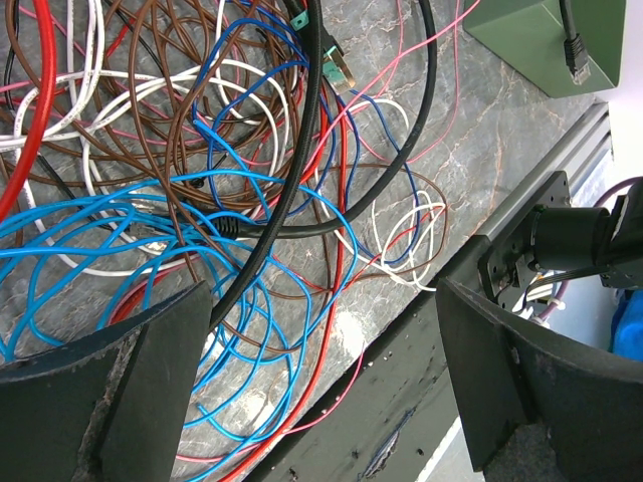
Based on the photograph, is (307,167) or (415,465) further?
(415,465)

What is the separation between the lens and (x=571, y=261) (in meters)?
0.35

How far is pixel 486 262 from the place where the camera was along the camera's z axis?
0.34 metres

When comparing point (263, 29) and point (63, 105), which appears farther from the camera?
point (263, 29)

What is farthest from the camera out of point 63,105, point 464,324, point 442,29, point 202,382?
point 442,29

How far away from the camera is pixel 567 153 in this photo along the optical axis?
0.47 meters

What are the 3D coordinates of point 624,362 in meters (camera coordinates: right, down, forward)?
(0.056, 0.023, 0.074)

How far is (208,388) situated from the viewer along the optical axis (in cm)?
18.8

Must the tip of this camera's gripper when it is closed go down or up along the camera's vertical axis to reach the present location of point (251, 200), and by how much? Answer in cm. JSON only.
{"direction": "up", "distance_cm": 3.9}

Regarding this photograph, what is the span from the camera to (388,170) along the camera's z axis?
0.24 m

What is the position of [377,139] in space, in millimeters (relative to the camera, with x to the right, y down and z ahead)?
(32, -67, 254)

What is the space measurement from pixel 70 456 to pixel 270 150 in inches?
6.25

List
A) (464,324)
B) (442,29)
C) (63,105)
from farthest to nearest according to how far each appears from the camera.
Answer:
(442,29) → (63,105) → (464,324)

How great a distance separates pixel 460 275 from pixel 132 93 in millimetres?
276

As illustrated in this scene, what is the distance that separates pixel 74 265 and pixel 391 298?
0.19 meters

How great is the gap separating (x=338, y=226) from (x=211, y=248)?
7.8cm

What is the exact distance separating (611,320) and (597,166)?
0.24 m

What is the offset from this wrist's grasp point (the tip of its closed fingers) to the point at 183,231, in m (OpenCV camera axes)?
(-0.055, -0.023, 0.006)

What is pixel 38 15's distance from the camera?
102 millimetres

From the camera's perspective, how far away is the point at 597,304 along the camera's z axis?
0.56 m

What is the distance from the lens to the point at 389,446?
273 millimetres

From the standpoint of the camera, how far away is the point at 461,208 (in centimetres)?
32.4

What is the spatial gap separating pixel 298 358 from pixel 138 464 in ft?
0.44

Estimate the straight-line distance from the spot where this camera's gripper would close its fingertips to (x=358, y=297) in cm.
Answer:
10.5

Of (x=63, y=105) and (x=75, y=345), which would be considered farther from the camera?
(x=63, y=105)

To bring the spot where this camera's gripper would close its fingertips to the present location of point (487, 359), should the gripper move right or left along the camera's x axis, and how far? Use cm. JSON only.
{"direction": "right", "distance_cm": 4.3}

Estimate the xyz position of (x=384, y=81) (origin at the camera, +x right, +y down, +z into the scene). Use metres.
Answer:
(0.037, -0.105, 0.255)
